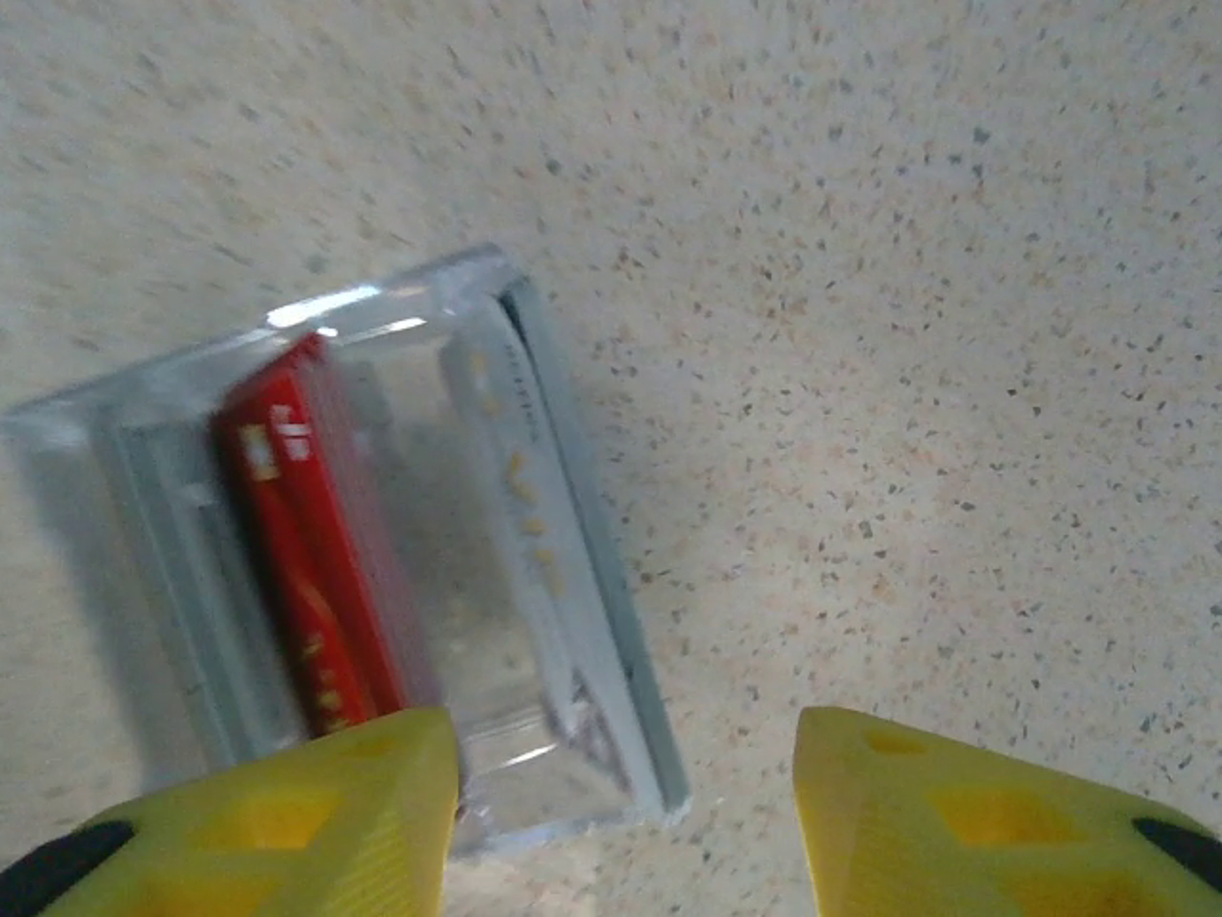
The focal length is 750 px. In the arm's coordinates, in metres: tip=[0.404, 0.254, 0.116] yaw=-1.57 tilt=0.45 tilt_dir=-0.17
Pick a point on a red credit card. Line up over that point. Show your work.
Red credit card: pixel (306, 554)
Spot straight below the gripper: (611, 684)
Offset right in the image: about -0.056 m
Offset up in the image: about 0.018 m
Image right, in the arm's axes = (cos(yaw), sin(yaw)) = (cos(-1.57), sin(-1.57)) = (0.001, -1.000)
Image up, in the arm's axes = (-sin(yaw), cos(yaw)) = (1.000, 0.001)
Move = offset right * image right + offset up * image up = -0.056 * (0.001, -1.000) + 0.018 * (1.000, 0.001) = (0.018, 0.056) m
Goal = tip + move = (0.404, 0.254) + (0.018, 0.056) = (0.422, 0.310) m
Length of the move = sqrt(0.018^2 + 0.056^2) = 0.059 m
Already lined up (within 0.02 m)? 0.059 >= 0.02, so no
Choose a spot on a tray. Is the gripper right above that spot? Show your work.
Tray: pixel (602, 631)
Spot straight below the gripper: (611, 684)
Offset right in the image: about -0.001 m
Offset up in the image: about 0.008 m
Image right, in the arm's axes = (cos(yaw), sin(yaw)) = (cos(-1.57), sin(-1.57)) = (0.001, -1.000)
Image up, in the arm's axes = (-sin(yaw), cos(yaw)) = (1.000, 0.001)
Move = offset right * image right + offset up * image up = -0.001 * (0.001, -1.000) + 0.008 * (1.000, 0.001) = (0.008, 0.001) m
Goal = tip + move = (0.404, 0.254) + (0.008, 0.001) = (0.412, 0.255) m
Length of the move = sqrt(0.008^2 + 0.001^2) = 0.008 m
Lined up (within 0.02 m)? 0.008 < 0.02, so yes
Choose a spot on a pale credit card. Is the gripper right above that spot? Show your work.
Pale credit card: pixel (524, 493)
Spot straight below the gripper: (611, 684)
Offset right in the image: about -0.014 m
Offset up in the image: about 0.030 m
Image right, in the arm's axes = (cos(yaw), sin(yaw)) = (cos(-1.57), sin(-1.57)) = (0.001, -1.000)
Image up, in the arm's axes = (-sin(yaw), cos(yaw)) = (1.000, 0.001)
Move = offset right * image right + offset up * image up = -0.014 * (0.001, -1.000) + 0.030 * (1.000, 0.001) = (0.030, 0.014) m
Goal = tip + move = (0.404, 0.254) + (0.030, 0.014) = (0.434, 0.268) m
Length of the move = sqrt(0.030^2 + 0.014^2) = 0.033 m
Lined up (within 0.02 m)? 0.033 >= 0.02, so no
